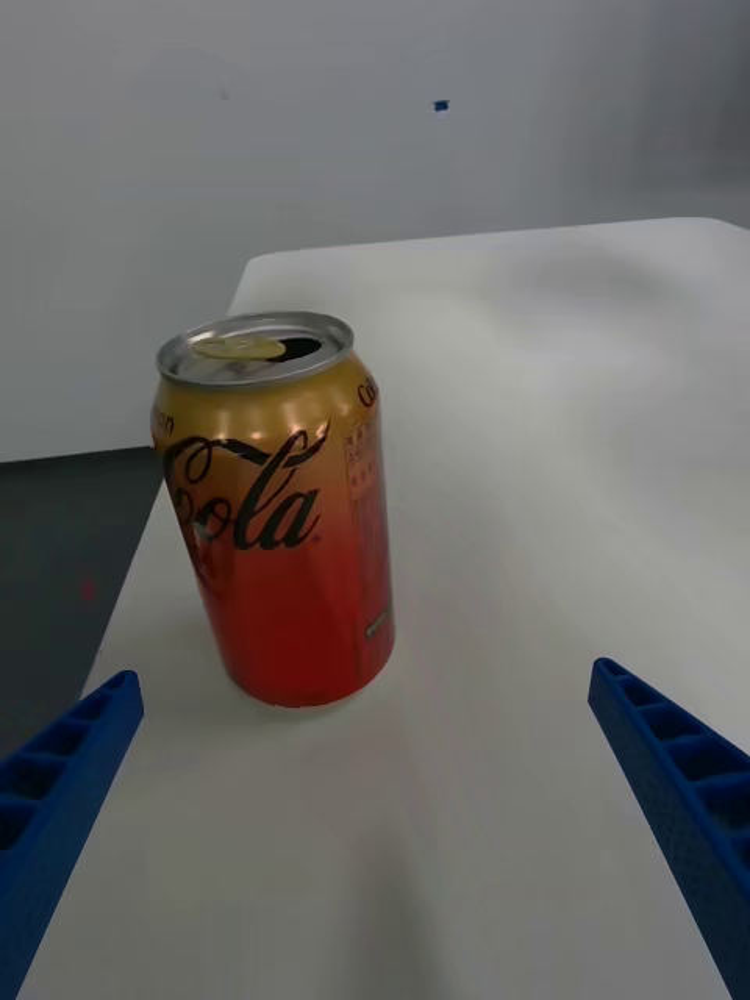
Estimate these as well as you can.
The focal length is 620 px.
**Guess the length of the can at <272, 460>. Round it. Write numbers in words.**
Five inches.

**I'm wondering whether the can at <272, 460> is less wide than 1 inch.**
No.

